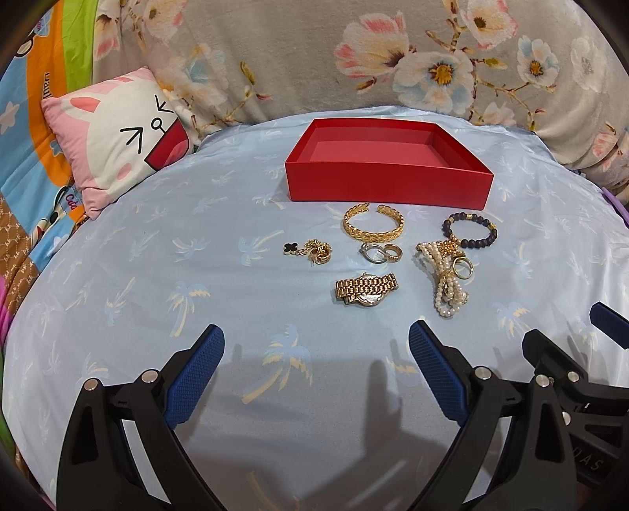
The empty red box at <387, 185> lies at roughly 9.3 inches from the camera.
The vector from the gold watch at <366, 288> to the floral grey blanket at <393, 59> has a length of 22.0 inches.
Seen from the camera, the floral grey blanket at <393, 59> lies at a depth of 15.9 inches.
